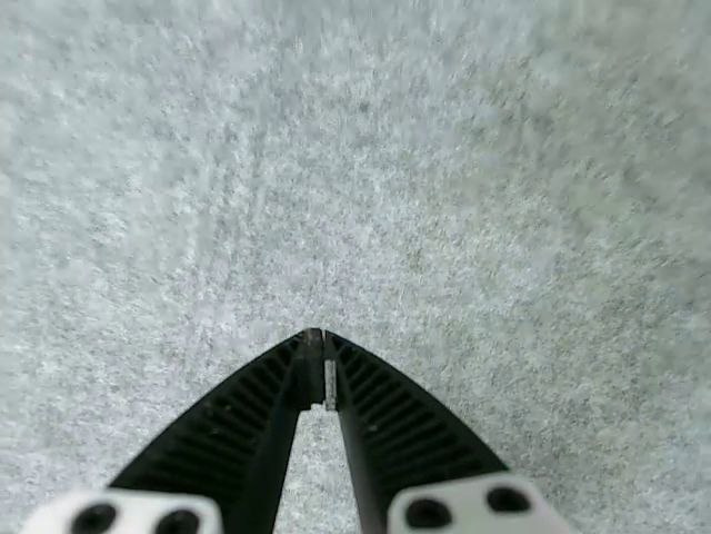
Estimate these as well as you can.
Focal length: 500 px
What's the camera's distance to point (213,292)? Looks like 23.5 centimetres.
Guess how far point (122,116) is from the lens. 21.0 centimetres or so.
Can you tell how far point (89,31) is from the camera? Looks like 20.0 centimetres.
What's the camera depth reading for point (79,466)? Roughly 26.6 centimetres from the viewpoint.
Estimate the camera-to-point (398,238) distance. Roughly 22.9 centimetres.
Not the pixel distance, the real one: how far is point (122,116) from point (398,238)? 12.8 centimetres
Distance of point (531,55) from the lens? Roughly 20.6 centimetres from the viewpoint.
